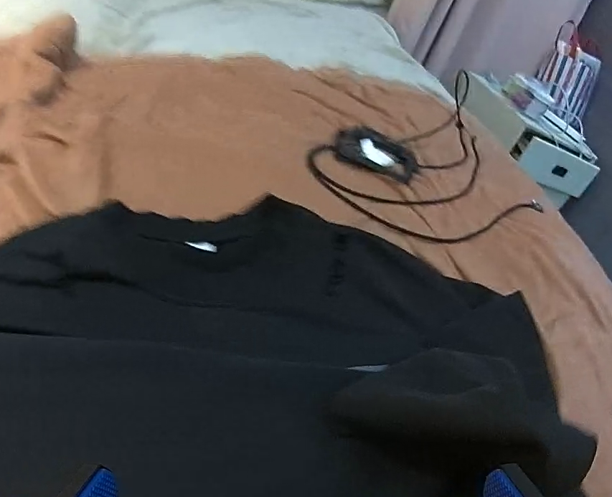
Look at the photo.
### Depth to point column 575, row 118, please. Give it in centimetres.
135.9

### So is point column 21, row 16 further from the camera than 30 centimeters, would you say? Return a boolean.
true

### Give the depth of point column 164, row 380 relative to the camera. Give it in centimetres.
25.8

